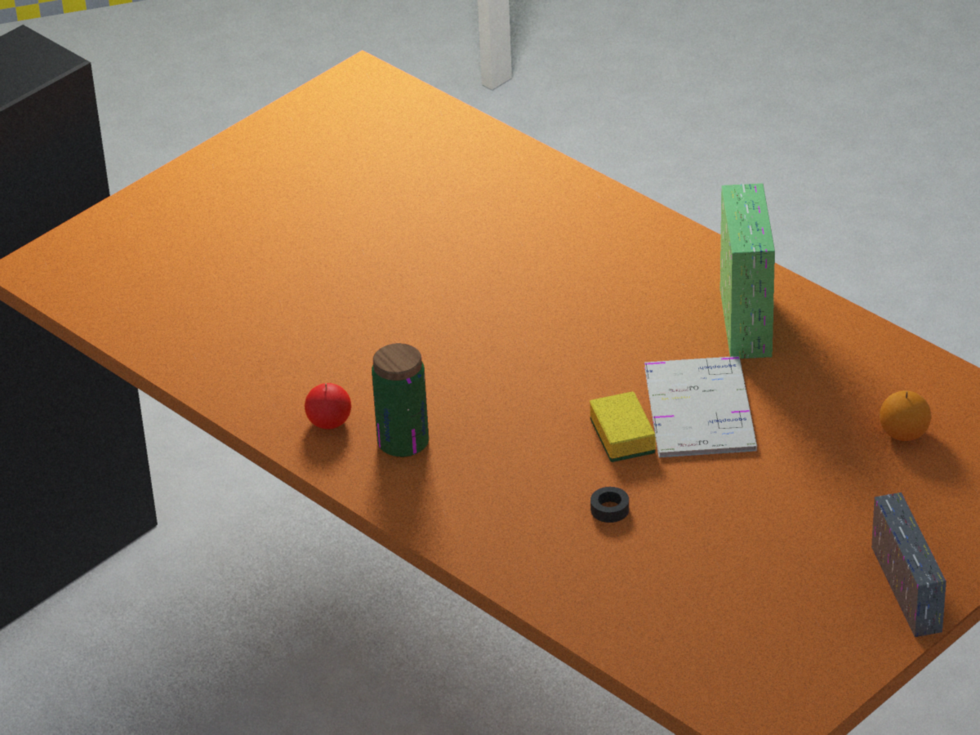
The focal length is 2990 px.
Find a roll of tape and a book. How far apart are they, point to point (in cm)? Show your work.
Roll of tape: at (609, 496), depth ≈ 406.9 cm
Book: at (700, 407), depth ≈ 420.9 cm
Gap in the image plane ≈ 18.0 cm
Depth gap = 420.9 - 406.9 = 14.0 cm
Total distance = √(gap in the image plane² + depth gap²) = √(18.0² + 14.0²) = 22.8 cm
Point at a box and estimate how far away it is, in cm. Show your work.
Pixel: (747, 270)
Opposite edges: (747, 184), (747, 358)
Apparent size = 358 - 184 = 174 px
Actual size ≈ 25.0 cm
Distance = focal length · actual size / apparent size = 2990 · 25.0 / 174 = 429.6 cm
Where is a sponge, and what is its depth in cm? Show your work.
Pixel: (622, 426)
Opposite edges: (599, 437), (645, 415)
Apparent size = √((645 - 599)² + (437 - 415)²) = 51 px
Actual size ≈ 7.4 cm
Distance = focal length · actual size / apparent size = 2990 · 7.4 / 51 = 433.8 cm
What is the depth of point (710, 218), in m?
6.028
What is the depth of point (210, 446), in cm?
553.5
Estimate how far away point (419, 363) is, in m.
4.081
